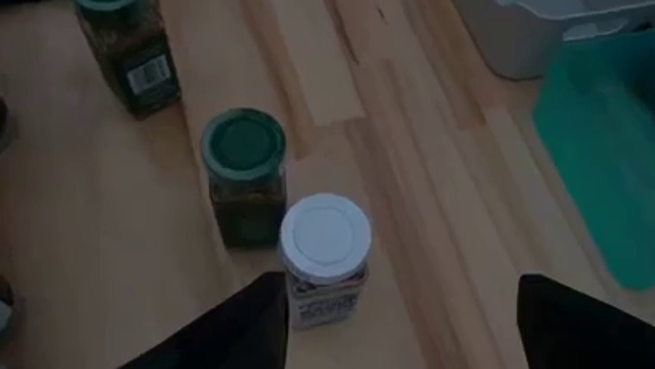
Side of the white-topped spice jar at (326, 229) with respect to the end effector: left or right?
Left.
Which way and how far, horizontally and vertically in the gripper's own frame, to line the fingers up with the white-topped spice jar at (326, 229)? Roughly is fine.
Left by 3 centimetres and down by 5 centimetres.
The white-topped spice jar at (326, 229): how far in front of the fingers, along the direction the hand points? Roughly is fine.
15 centimetres.
